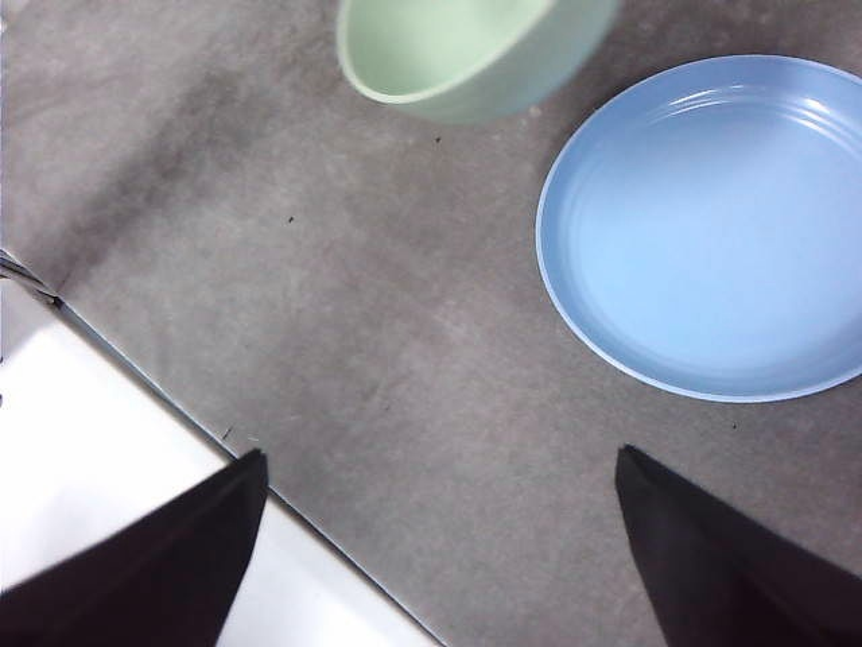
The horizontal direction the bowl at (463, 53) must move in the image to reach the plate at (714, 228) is right.
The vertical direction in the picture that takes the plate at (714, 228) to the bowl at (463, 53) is up.
